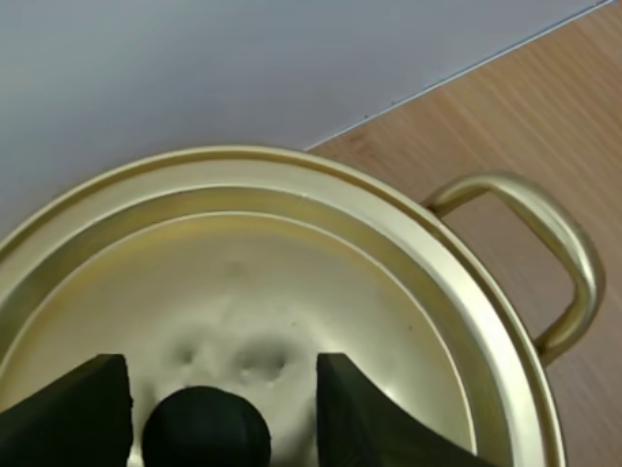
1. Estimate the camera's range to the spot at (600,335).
around 22.0 cm
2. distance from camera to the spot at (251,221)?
around 15.4 cm
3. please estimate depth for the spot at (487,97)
around 26.0 cm
